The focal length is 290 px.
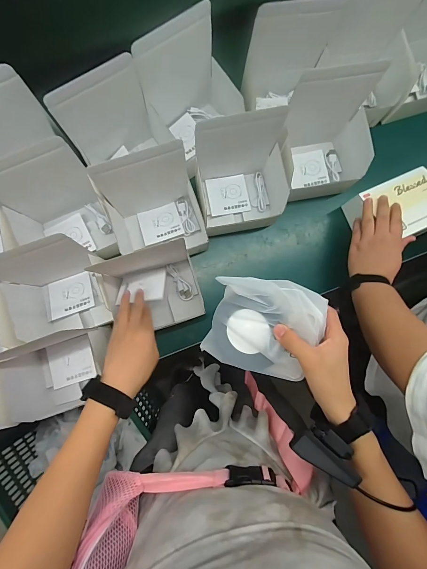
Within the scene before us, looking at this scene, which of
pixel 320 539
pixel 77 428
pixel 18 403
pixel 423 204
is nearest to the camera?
pixel 320 539

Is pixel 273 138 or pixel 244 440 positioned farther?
pixel 273 138

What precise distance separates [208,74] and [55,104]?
11.13 inches

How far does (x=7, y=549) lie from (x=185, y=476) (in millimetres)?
183

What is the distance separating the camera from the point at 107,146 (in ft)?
1.80

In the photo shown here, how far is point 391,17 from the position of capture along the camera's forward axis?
48.9cm

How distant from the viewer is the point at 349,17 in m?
0.48

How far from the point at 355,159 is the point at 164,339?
1.696 ft

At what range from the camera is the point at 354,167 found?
569 millimetres

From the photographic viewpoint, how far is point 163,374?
132.5 centimetres

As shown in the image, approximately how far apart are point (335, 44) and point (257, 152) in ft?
0.74

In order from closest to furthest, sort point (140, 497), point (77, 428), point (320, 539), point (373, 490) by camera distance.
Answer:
point (320, 539) < point (373, 490) < point (77, 428) < point (140, 497)

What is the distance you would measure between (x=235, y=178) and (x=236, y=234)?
4.50 inches

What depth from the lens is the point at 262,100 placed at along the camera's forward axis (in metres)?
0.61

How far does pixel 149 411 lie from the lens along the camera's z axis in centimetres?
104.1

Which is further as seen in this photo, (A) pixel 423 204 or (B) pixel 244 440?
(A) pixel 423 204

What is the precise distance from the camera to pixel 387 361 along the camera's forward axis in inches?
14.85

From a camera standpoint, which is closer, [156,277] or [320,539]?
[320,539]

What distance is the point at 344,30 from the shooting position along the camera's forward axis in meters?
0.49

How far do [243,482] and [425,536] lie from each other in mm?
189

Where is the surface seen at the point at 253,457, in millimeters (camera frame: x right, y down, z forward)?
(53, 230, 381)

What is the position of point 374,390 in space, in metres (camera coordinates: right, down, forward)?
(0.291, 0.192, 0.519)

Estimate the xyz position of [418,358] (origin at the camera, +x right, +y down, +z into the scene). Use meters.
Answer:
(0.236, 0.085, 0.330)
